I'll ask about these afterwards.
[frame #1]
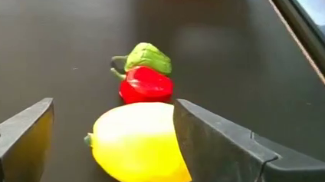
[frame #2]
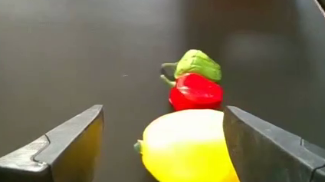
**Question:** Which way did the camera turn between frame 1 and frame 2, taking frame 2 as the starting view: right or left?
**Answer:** right

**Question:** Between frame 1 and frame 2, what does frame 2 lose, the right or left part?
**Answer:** right

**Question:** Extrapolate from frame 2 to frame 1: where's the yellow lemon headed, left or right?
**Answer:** left

